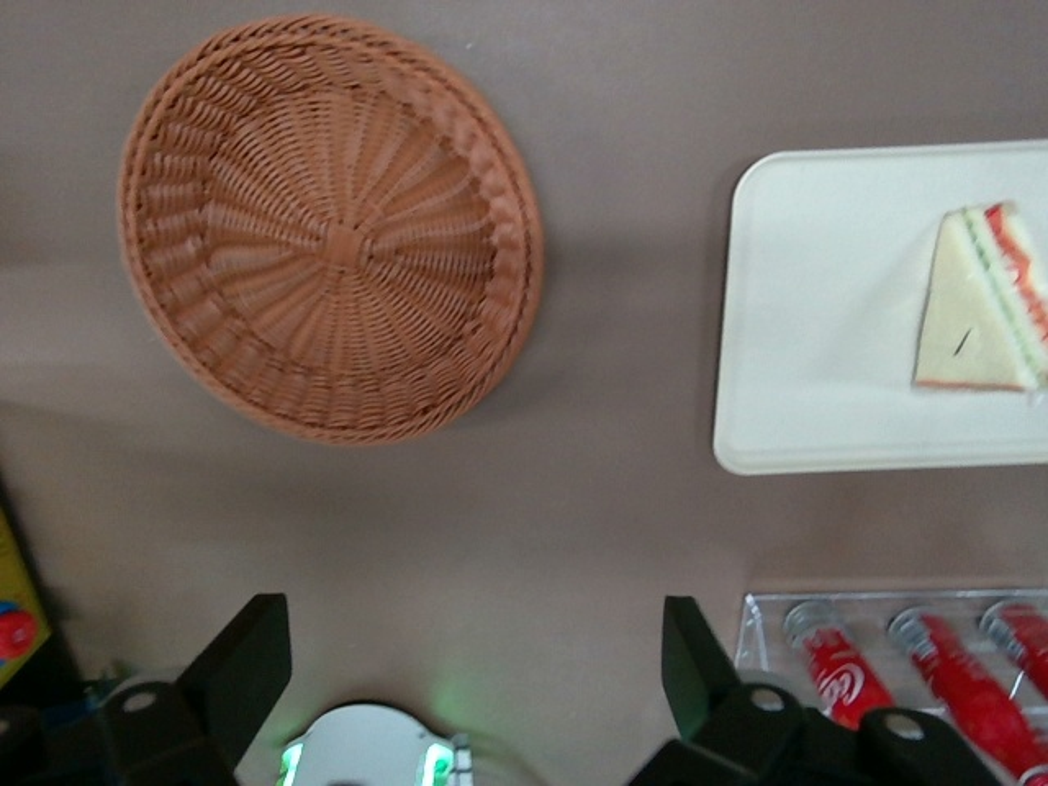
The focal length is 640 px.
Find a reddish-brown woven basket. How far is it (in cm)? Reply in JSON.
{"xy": [328, 228], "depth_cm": 46.9}
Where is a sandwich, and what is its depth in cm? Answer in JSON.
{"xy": [981, 313], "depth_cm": 44.7}
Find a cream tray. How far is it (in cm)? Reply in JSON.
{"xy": [819, 328], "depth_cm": 51.4}
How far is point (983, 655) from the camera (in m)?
0.59
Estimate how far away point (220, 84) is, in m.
0.41
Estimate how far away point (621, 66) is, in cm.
44.0
